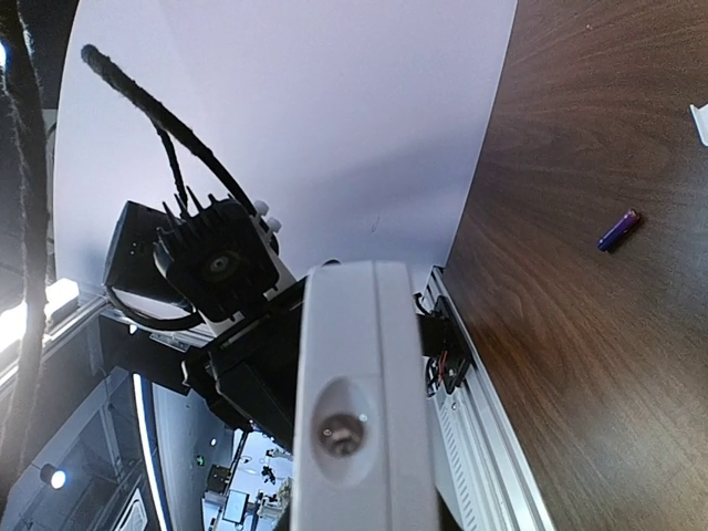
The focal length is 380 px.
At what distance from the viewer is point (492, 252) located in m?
0.48

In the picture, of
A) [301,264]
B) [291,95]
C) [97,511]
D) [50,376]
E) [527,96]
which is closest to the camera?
[527,96]

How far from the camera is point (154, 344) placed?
875 mm

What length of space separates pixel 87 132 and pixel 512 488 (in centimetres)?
98.7

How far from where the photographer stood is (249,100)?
0.65m

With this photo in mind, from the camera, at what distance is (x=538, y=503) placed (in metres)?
0.24

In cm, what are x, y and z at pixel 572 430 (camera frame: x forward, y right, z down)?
(23.5, 16.3, 12.8)

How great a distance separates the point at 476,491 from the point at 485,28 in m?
0.73

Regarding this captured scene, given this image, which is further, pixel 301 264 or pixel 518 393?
pixel 301 264

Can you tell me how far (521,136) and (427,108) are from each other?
9.15 inches

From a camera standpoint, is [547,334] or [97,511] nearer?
[547,334]

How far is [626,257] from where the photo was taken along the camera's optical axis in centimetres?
22.5

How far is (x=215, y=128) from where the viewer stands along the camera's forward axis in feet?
2.18

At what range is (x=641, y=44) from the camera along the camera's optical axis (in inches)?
8.47

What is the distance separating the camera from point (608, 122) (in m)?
0.26

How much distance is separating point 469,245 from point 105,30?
888 millimetres

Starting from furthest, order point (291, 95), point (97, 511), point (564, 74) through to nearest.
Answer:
point (97, 511) > point (291, 95) > point (564, 74)

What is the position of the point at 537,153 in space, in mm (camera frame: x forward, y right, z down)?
(399, 211, -130)

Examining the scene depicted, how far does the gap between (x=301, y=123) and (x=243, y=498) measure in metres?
3.49

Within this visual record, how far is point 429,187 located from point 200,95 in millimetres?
483

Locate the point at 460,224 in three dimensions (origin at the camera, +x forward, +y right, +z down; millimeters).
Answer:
(646, 179, -69)

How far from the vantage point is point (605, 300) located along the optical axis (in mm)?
240
